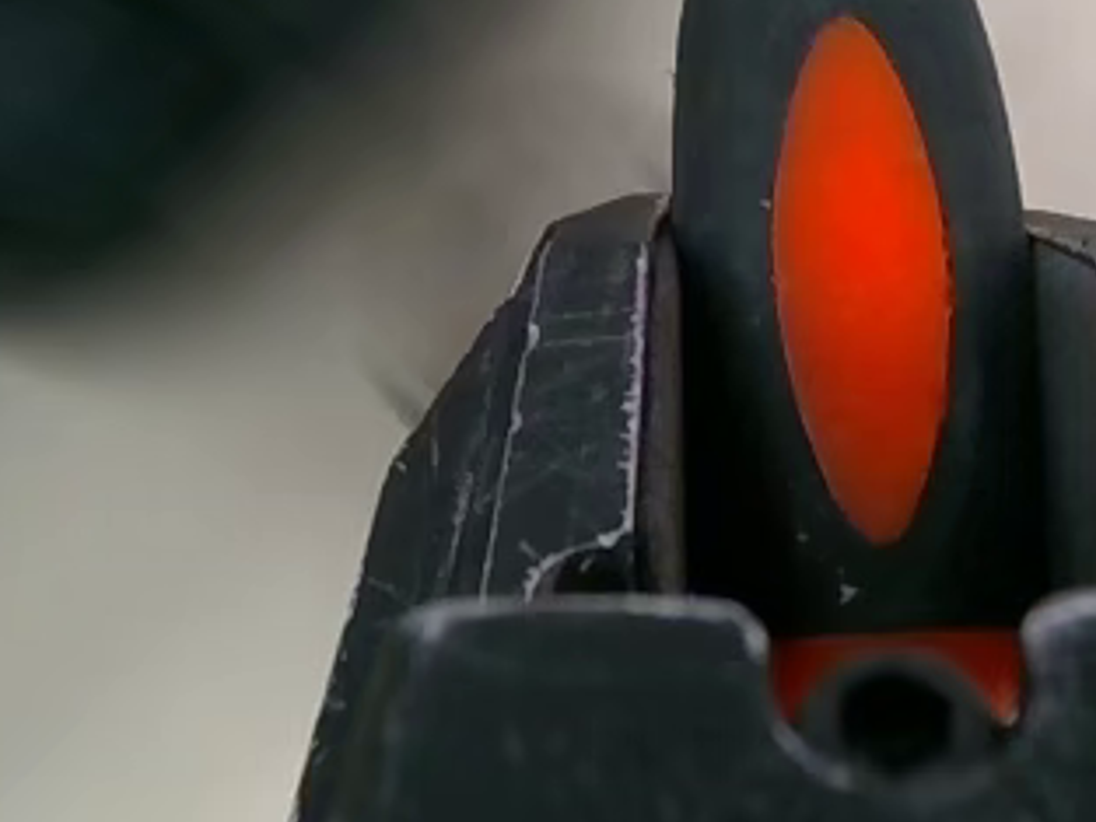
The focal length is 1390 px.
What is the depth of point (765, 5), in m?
0.090
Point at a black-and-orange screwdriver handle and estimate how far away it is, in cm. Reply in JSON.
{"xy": [849, 211], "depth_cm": 8.6}
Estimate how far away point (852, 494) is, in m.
0.083
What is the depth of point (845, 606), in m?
0.082
